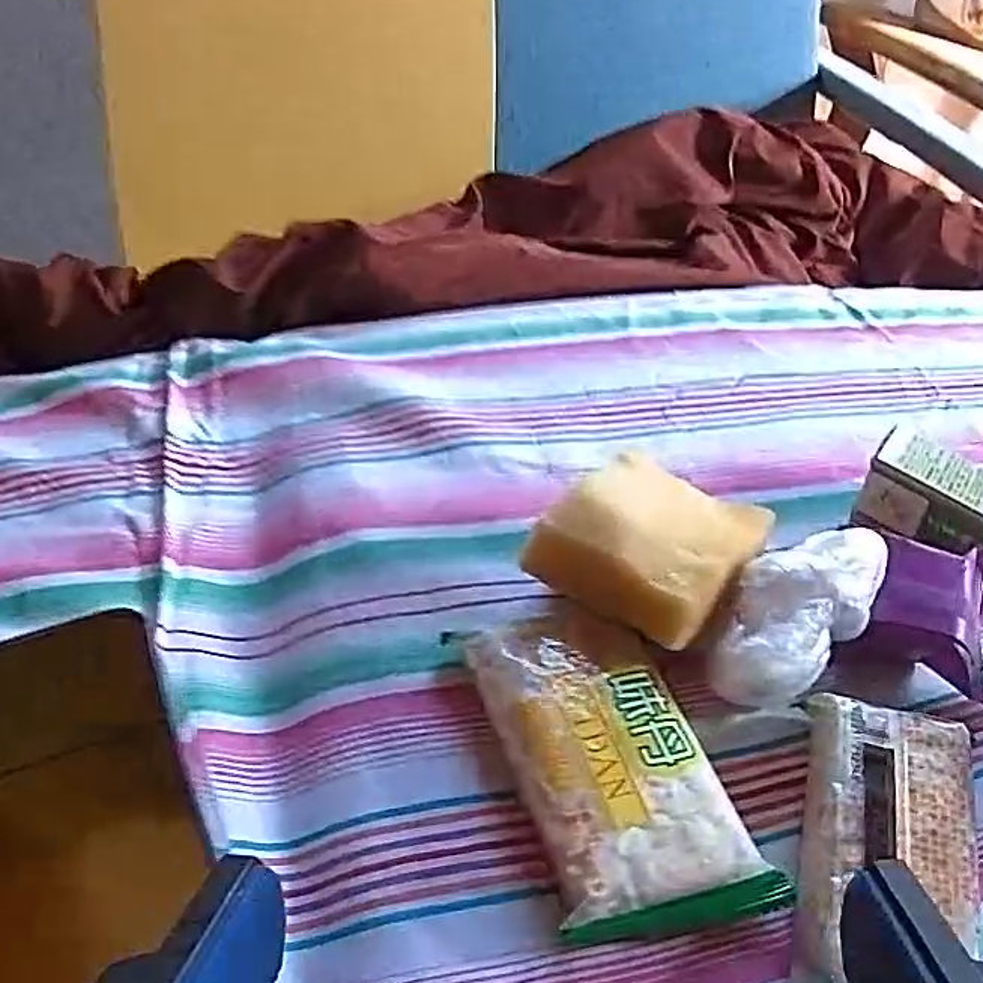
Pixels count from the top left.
Prompt: In the real world, how wide is the yellow sponge block (cm)? Tell me briefly.
Response: Roughly 5.4 centimetres.

Prompt: The yellow sponge block @ x=636, y=541 is how far from the snack packet @ x=636, y=819 (cm)? Tell me briefly.
Response: About 7.7 centimetres.

Prompt: What's the distance to the yellow sponge block from the camera position (cm)? Tell me briefly.
Response: About 25.6 centimetres.

